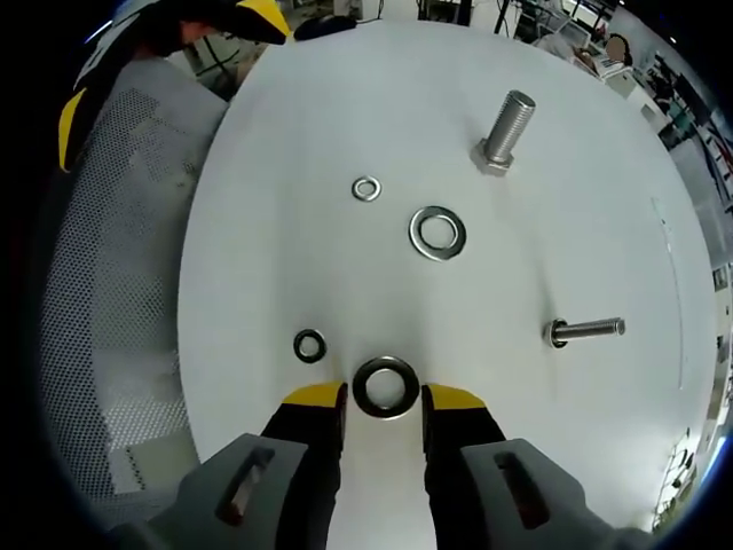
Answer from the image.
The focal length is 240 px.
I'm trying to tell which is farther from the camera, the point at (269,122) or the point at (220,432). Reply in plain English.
Checking the point at (269,122) against the point at (220,432), the farther from the camera turns out to be the point at (269,122).
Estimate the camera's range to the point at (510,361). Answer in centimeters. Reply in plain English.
From the viewpoint of this photo, the point at (510,361) is 12.0 centimeters away.
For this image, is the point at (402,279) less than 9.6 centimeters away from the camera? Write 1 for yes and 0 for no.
0
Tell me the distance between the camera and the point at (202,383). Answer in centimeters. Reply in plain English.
In this image, the depth of the point at (202,383) is roughly 12.1 centimeters.
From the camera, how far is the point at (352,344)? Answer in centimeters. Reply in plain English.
Measured from the camera, the point at (352,344) is 12.6 centimeters away.
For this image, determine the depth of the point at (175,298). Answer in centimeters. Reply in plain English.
The point at (175,298) lies at roughly 13.8 centimeters from the camera.
